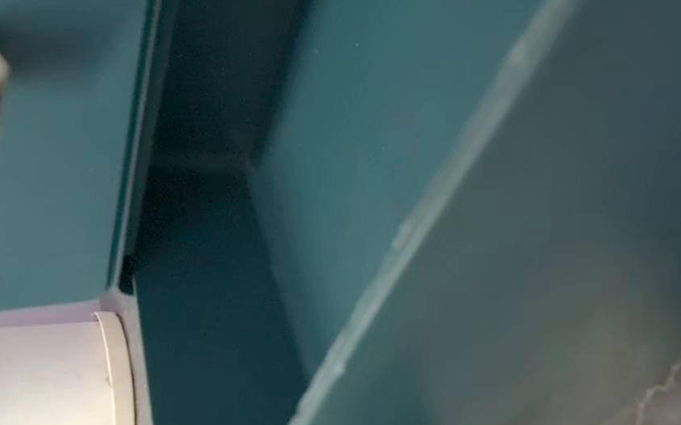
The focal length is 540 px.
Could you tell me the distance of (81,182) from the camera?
0.172 m

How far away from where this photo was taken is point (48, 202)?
173mm

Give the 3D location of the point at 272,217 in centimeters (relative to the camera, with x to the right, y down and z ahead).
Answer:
(-2.5, 0.2, 22.0)

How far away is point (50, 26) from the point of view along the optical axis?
138mm

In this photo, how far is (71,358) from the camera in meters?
0.576

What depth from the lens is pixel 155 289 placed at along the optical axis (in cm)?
20.0

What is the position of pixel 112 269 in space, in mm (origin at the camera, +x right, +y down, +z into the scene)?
(-76, 19, 200)

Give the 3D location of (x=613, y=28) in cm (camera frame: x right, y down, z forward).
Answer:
(2.0, -1.3, 3.8)

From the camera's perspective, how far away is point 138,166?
6.92 inches

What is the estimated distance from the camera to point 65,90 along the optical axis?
0.495ft

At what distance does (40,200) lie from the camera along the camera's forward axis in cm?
17.2

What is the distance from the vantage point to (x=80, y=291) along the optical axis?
0.662ft
